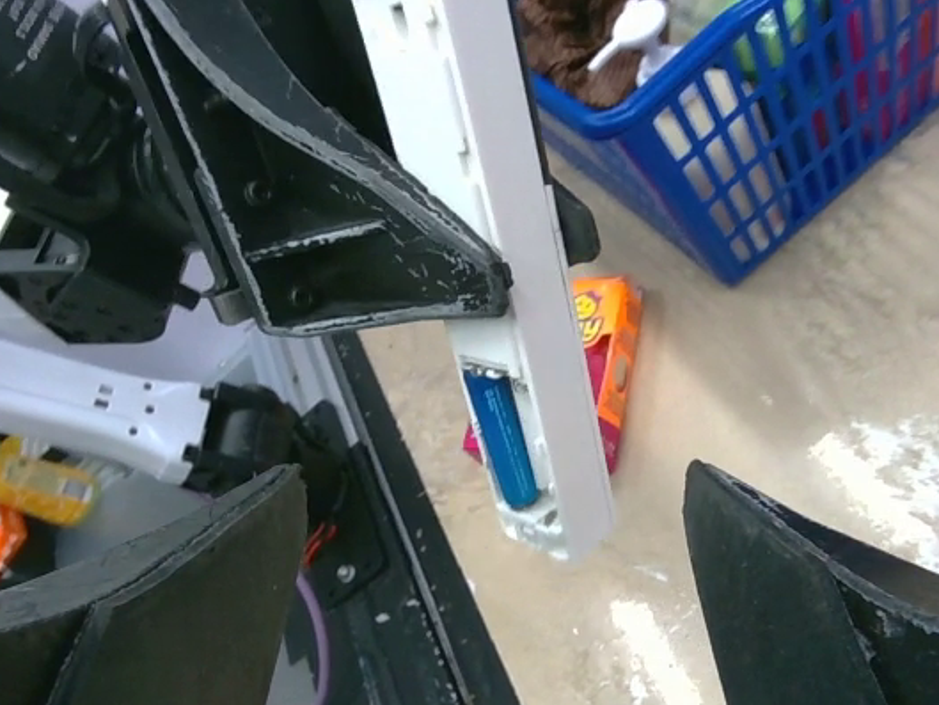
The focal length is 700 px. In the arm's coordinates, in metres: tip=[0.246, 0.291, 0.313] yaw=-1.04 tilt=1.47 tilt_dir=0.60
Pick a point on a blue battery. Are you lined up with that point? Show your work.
Blue battery: at (490, 391)
Where the gripper would land, going straight down: (803, 692)
Offset right in the picture ≈ -0.009 m
Offset up in the picture ≈ 0.032 m
Picture right, in the arm's axes = (cos(yaw), sin(yaw)) = (cos(-1.04), sin(-1.04)) = (0.506, -0.862)
Picture up, in the arm's axes = (-sin(yaw), cos(yaw)) = (0.862, 0.506)
Move = offset right · picture right + offset up · picture up = -0.009 · (0.506, -0.862) + 0.032 · (0.862, 0.506) = (0.023, 0.024) m
New position = tip + move = (0.246, 0.291) + (0.023, 0.024) = (0.269, 0.315) m
Length of the move = √(0.023² + 0.024²) = 0.033 m
Lined up (within 0.02 m)? 0.033 ≥ 0.02, so no
